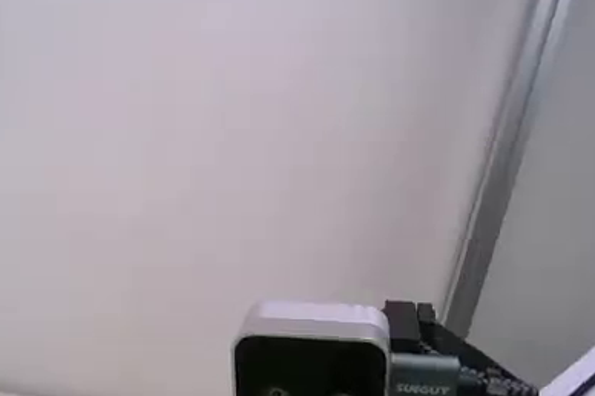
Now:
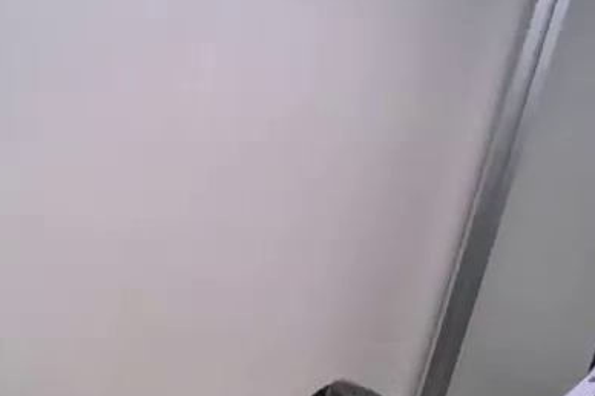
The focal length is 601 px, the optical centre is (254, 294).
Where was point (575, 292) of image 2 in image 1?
[593, 253]
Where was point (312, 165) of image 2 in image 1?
[321, 126]
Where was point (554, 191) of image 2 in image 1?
[571, 149]
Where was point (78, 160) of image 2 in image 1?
[82, 126]
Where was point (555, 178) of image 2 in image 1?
[573, 136]
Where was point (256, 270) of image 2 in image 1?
[266, 236]
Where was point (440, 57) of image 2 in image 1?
[454, 10]
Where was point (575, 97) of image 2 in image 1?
out of view
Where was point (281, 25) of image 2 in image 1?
out of view
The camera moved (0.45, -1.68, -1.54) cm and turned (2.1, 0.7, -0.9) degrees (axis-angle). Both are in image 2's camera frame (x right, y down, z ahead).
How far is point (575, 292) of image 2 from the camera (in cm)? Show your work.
Match in image 1: (593, 253)
Lens distortion: small
Corrected for the turn = (593, 253) rotated by (-2.1, -0.7, 0.9) degrees = (583, 281)
Disparity in y = 281 − 292 = -11 px
Pixels from centre = 281 − 294 = -13 px
Depth = (focal length × move down − pixels from centre × move ahead) ÷ disparity = (601 × (-1.68) − (-13) × (-1.54)) ÷ (-11) = (-1009.68 − 20.02) ÷ (-11) = -1029.7 ÷ (-11) = 93.6 cm
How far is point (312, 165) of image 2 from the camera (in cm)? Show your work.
Match in image 1: (321, 126)
Lens distortion: small
Corrected for the turn = (321, 126) rotated by (-2.1, -0.7, 0.9) degrees = (315, 151)
Disparity in y = 151 − 165 = -14 px
Pixels from centre = 151 − 294 = -143 px
Depth = (focal length × move down − pixels from centre × move ahead) ÷ disparity = (601 × (-1.68) − (-143) × (-1.54)) ÷ (-14) = (-1009.68 − 220.22) ÷ (-14) = -1229.9 ÷ (-14) = 87.9 cm
